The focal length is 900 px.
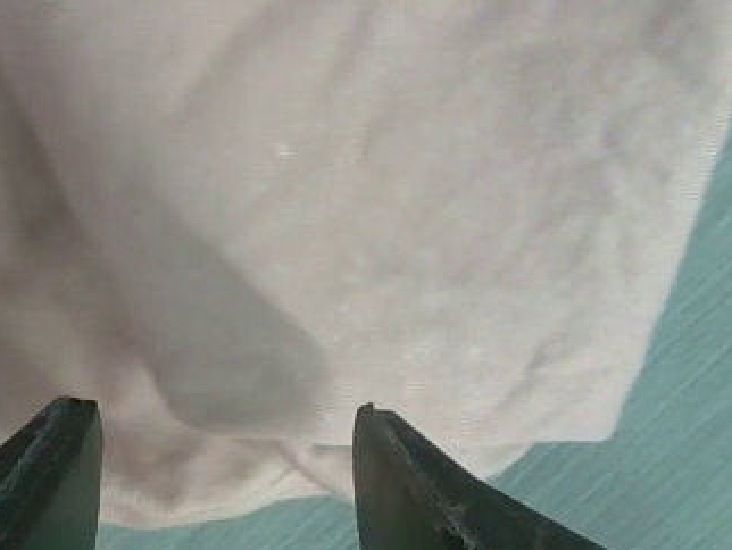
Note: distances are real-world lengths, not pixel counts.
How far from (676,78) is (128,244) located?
0.322 feet

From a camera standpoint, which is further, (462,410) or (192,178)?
(462,410)

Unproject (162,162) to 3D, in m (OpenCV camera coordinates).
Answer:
(-0.032, -0.018, 0.138)

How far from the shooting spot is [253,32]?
140 mm

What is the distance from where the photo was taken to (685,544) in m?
0.287

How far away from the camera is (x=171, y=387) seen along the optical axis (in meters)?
0.156

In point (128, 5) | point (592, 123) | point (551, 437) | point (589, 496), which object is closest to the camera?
point (128, 5)

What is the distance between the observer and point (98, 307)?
0.168 m

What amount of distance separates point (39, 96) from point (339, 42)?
0.049 m

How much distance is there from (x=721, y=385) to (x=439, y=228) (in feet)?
0.432

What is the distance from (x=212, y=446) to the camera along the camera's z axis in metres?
0.182

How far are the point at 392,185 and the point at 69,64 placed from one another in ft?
0.192

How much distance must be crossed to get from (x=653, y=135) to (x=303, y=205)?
65 millimetres

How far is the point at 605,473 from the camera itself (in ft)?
0.839

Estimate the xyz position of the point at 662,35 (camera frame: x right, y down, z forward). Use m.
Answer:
(0.049, -0.040, 0.160)

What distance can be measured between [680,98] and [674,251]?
1.26 inches

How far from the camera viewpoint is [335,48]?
0.482ft

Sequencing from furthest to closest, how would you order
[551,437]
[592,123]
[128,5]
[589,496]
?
[589,496] → [551,437] → [592,123] → [128,5]

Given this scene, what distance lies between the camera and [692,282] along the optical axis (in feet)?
0.773

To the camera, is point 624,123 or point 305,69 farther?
point 624,123

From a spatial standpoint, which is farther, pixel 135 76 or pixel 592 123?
pixel 592 123

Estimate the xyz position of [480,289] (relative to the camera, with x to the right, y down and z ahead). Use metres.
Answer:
(0.021, 0.003, 0.172)

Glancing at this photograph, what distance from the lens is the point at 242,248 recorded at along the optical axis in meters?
0.149
